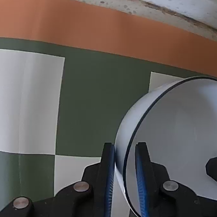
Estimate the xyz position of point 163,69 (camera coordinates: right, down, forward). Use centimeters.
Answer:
(4.9, -3.4, 16.9)

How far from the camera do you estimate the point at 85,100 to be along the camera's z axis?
153 millimetres

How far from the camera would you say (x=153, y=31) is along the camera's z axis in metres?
0.16

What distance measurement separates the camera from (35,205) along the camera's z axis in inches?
2.85

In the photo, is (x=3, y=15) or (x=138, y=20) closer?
(x=3, y=15)

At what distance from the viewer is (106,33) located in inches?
5.88

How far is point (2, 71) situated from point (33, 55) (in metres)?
0.03

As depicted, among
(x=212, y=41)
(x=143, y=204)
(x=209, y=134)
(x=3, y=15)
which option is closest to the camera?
(x=143, y=204)

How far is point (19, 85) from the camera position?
136 millimetres

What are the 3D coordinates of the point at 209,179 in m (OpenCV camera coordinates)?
(0.087, 0.064, 0.149)

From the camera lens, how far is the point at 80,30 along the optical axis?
0.14m

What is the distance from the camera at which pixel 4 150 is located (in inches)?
5.46

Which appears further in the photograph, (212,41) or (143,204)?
(212,41)

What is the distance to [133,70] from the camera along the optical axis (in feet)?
0.53

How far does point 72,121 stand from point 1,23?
0.10 meters

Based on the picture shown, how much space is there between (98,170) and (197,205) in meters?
0.05

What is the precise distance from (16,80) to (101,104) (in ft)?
0.23
